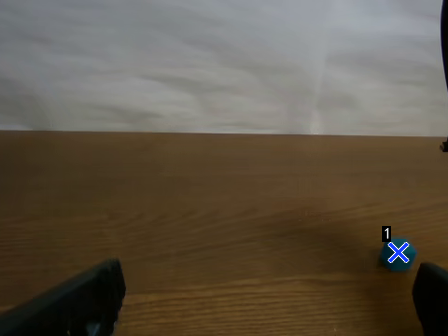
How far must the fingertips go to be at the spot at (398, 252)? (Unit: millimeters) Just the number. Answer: 291
